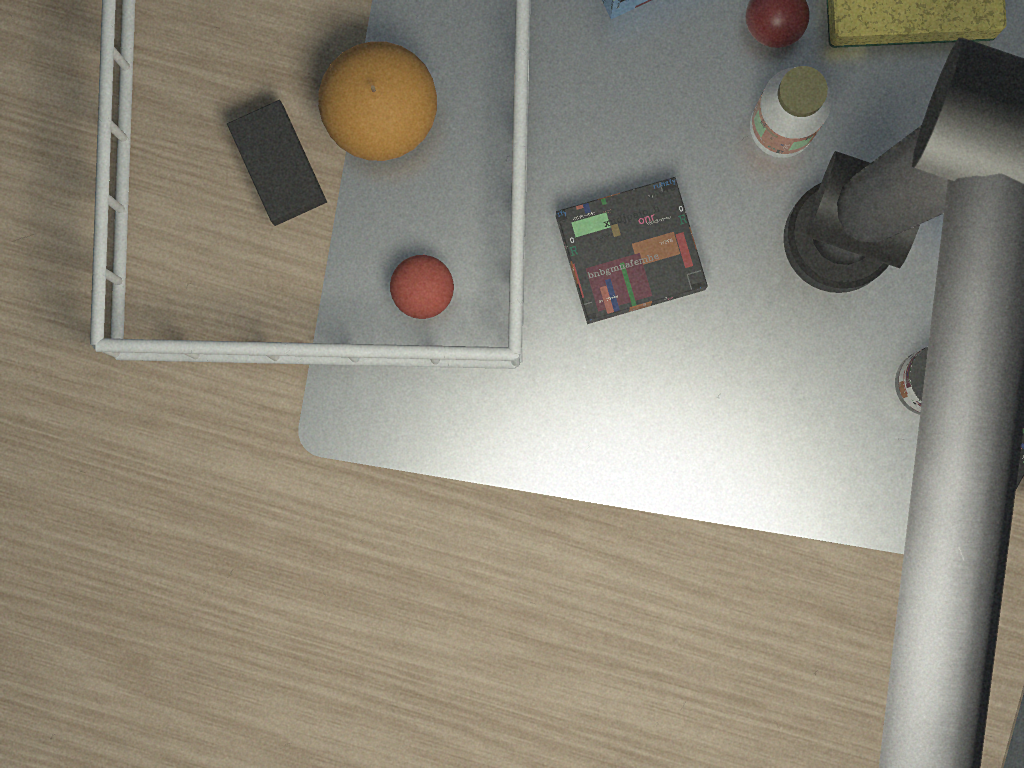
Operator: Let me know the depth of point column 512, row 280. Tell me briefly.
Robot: Approximately 1.4 m.
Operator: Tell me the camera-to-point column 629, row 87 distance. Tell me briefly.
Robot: Somewhere near 1.5 m.
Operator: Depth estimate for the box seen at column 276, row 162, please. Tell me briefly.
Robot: Close to 1.5 m.
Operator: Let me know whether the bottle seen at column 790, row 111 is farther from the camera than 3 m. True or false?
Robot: false
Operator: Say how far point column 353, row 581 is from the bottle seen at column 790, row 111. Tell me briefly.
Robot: 0.4 m
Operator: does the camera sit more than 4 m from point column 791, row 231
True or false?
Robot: false
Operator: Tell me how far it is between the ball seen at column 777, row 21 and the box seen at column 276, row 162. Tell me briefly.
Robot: Around 0.3 m.
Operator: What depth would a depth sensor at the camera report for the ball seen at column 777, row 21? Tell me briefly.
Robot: It's roughly 1.5 m from the lens.
